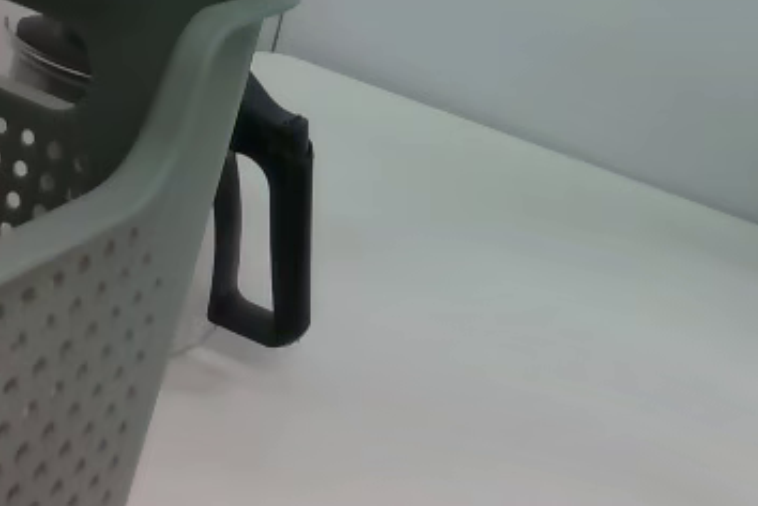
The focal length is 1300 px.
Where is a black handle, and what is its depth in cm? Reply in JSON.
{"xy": [268, 136], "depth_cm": 49.3}
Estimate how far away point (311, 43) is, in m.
1.00
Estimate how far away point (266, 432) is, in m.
0.50
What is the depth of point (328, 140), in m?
0.84
